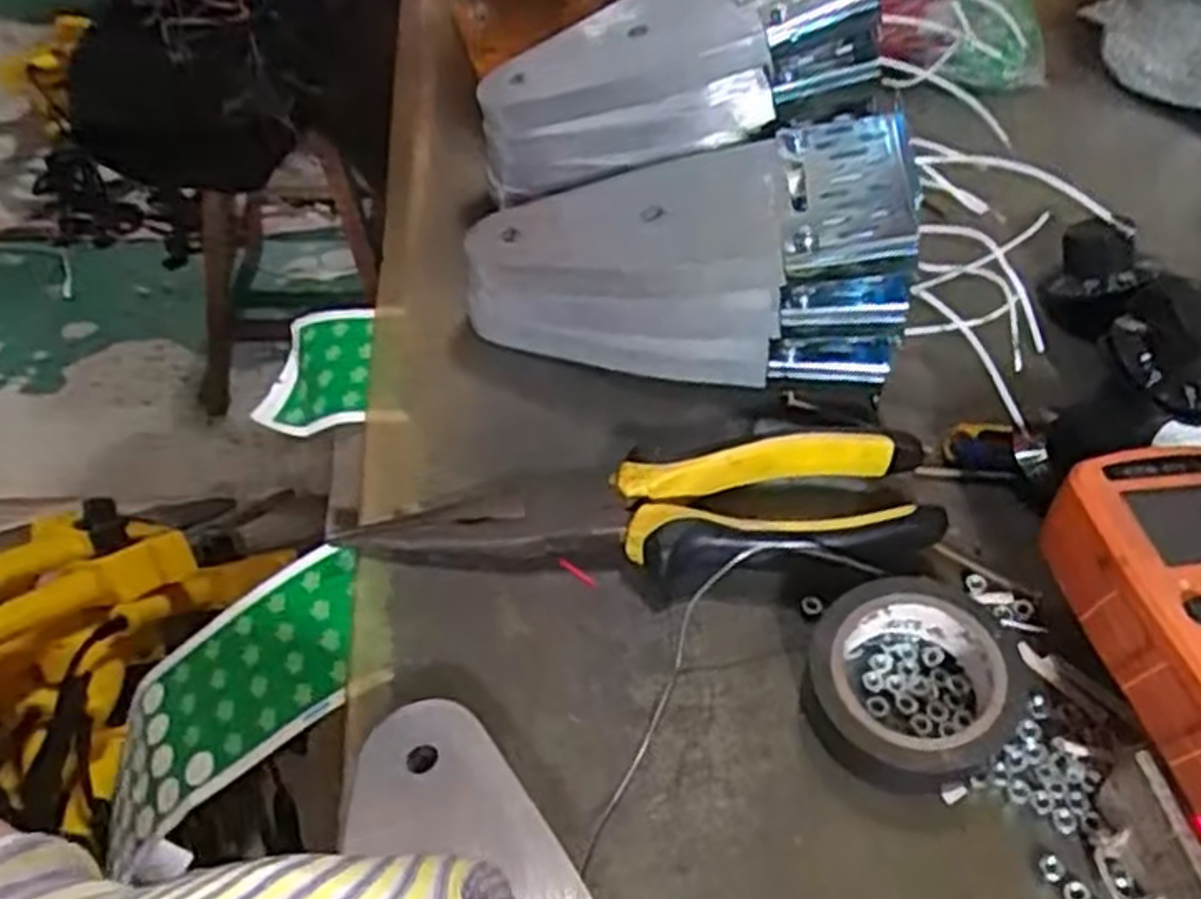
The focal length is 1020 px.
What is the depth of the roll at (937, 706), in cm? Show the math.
Edges: (802, 684), (1028, 684)
Actual span across the view ≈ 6.7 cm
Span in pixels = 1028 - 802 = 226 px
Distance from the camera = focal length × actual span / span in pixels = 1020 × 6.7 / 226 = 30.2 cm
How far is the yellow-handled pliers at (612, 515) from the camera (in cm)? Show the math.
Edges: (343, 538), (944, 507)
Actual span across the view ≈ 19.8 cm
Span in pixels = √((944 - 343)² + (538 - 507)²) = 602 px
Distance from the camera = focal length × actual span / span in pixels = 1020 × 19.8 / 602 = 33.5 cm
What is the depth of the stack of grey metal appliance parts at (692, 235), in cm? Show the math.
Edges: (465, 257), (918, 246)
Actual span across the view ≈ 16.7 cm
Span in pixels = √((918 - 465)² + (257 - 246)²) = 453 px
Distance from the camera = focal length × actual span / span in pixels = 1020 × 16.7 / 453 = 37.6 cm
